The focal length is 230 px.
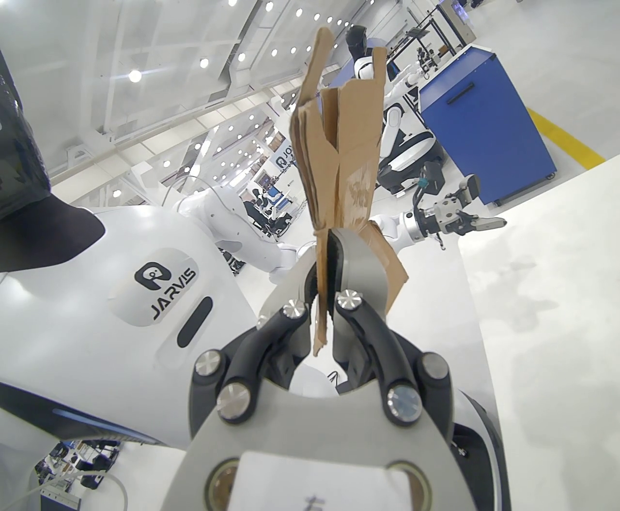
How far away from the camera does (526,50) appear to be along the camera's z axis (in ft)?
8.611

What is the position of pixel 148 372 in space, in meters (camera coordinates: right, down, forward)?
(-0.177, 0.133, 0.228)

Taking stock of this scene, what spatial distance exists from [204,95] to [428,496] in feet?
21.110

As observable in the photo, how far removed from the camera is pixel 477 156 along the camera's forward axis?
1.323m

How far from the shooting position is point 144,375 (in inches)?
8.91

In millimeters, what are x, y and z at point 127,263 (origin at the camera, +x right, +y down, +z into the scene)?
(-214, 20, 248)

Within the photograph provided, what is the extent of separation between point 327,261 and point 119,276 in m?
0.253

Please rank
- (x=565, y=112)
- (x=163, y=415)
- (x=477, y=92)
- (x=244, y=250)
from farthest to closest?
(x=565, y=112)
(x=477, y=92)
(x=244, y=250)
(x=163, y=415)

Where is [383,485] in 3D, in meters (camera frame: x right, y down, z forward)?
(0.013, 0.047, 0.043)

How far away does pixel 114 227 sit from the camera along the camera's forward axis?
278 mm

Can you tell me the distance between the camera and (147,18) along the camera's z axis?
2.801 meters

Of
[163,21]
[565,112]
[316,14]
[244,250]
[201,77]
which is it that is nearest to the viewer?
[244,250]

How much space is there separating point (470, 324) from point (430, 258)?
622 millimetres

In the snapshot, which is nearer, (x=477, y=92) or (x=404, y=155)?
(x=477, y=92)

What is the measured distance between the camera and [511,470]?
0.305 meters

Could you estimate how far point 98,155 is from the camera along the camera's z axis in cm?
333.5

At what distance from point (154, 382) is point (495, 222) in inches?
22.45

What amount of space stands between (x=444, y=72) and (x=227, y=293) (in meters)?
1.918

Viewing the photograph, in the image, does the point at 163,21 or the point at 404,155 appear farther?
the point at 163,21

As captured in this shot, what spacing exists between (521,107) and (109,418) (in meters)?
1.735

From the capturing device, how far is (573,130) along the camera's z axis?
144.4cm

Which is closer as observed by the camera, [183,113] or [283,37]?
[183,113]

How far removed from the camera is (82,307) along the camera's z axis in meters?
0.211
